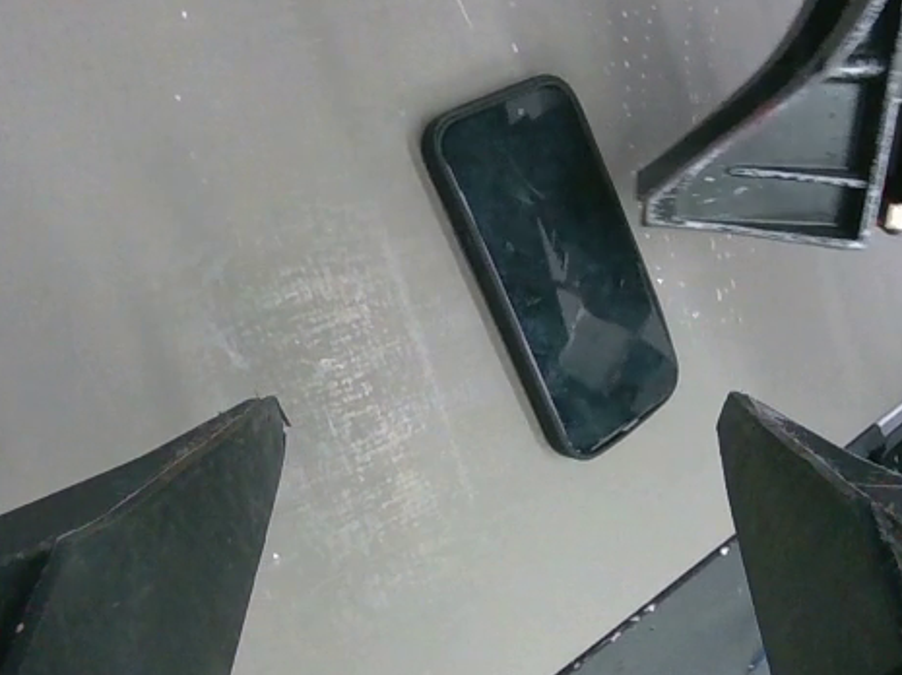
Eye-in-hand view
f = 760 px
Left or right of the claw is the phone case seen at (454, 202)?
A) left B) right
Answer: A
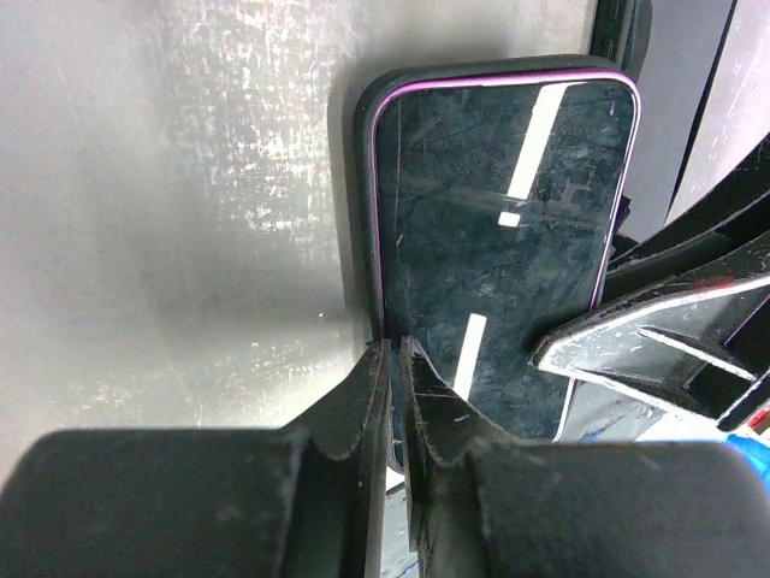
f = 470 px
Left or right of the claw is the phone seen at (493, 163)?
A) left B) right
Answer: B
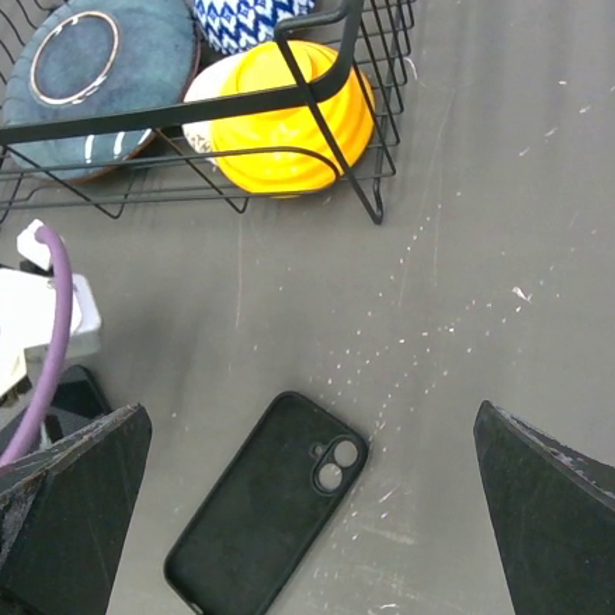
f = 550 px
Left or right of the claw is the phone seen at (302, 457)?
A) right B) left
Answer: B
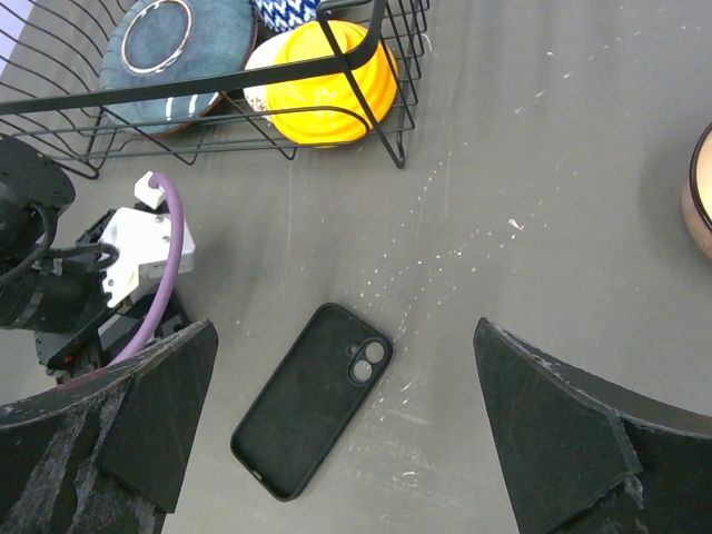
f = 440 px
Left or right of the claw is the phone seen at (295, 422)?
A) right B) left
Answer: B
